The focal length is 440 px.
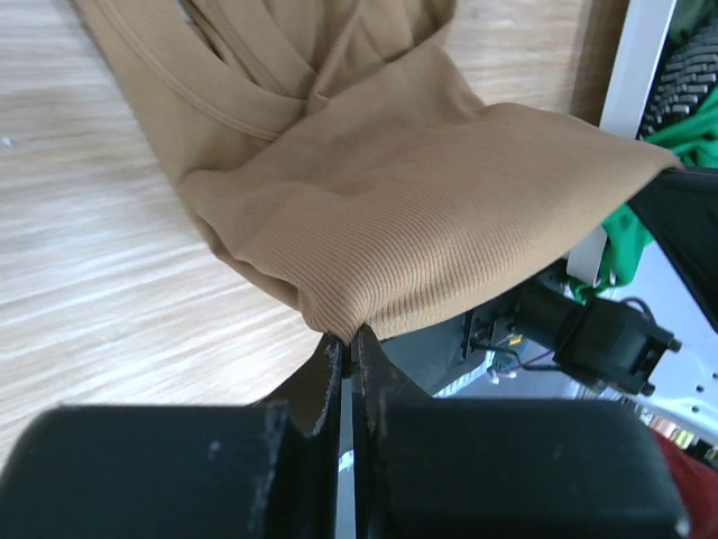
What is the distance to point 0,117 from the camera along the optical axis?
167 mm

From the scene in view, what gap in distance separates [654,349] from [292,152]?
37.4 centimetres

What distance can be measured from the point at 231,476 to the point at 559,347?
18.79 inches

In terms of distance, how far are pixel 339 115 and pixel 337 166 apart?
29 mm

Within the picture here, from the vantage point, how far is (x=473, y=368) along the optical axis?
50.9 centimetres

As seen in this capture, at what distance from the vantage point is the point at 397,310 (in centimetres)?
14.8

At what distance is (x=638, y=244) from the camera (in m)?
0.43

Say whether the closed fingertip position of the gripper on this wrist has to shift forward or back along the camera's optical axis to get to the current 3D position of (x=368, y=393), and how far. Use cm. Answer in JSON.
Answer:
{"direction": "back", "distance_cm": 6.7}

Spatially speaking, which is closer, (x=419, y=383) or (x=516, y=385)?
(x=419, y=383)

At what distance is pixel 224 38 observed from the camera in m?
0.20

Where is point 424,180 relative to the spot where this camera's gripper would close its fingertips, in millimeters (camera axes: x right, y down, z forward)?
(30, -55, 30)

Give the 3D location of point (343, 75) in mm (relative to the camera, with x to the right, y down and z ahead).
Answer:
(-9, -109, 243)

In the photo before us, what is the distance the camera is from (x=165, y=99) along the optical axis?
0.654 ft

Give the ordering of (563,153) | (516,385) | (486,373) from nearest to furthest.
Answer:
1. (563,153)
2. (486,373)
3. (516,385)

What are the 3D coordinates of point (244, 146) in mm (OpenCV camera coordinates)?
(-61, -65, 229)

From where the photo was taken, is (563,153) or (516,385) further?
(516,385)

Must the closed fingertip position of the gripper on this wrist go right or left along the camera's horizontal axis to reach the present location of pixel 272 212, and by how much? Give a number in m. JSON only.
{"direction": "left", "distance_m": 0.033}

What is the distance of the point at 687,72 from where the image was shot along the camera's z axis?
14.39 inches

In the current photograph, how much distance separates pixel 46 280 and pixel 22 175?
48 millimetres

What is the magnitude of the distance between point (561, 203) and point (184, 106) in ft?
0.56

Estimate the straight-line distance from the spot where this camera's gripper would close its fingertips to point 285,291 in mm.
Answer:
30

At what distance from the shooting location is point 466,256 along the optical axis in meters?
0.15

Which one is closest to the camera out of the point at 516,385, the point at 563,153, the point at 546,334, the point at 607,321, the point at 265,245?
the point at 265,245

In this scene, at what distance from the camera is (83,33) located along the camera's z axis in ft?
0.57

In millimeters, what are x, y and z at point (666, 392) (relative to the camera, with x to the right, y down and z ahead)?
(275, 108, 390)

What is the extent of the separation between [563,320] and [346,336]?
39.0 cm

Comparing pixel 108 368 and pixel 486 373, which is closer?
pixel 108 368
